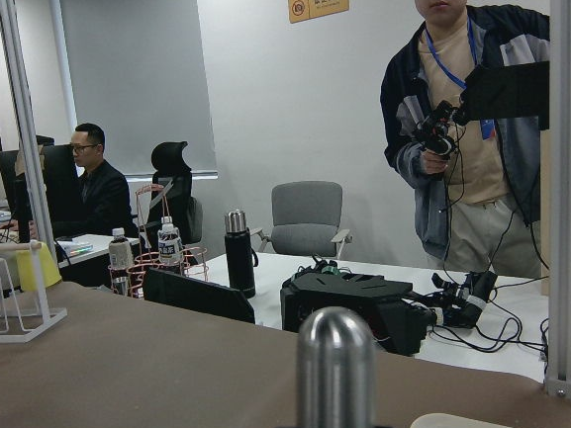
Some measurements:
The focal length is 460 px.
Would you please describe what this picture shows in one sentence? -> An office scene with a brown surface in front, a white table holding black equipment and cables, a standing person with a blue lanyard holding a black device, and a man in glasses seated at a desk on the left.
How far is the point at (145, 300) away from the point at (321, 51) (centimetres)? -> 213
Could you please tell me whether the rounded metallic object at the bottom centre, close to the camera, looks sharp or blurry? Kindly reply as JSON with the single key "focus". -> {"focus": "blurry"}
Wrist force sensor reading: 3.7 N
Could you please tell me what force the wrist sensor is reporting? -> The wrist force sensor is reporting 3.7 N.
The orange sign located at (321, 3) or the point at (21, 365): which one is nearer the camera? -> point at (21, 365)
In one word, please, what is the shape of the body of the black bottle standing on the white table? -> Cylindrical
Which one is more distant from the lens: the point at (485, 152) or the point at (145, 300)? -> point at (485, 152)
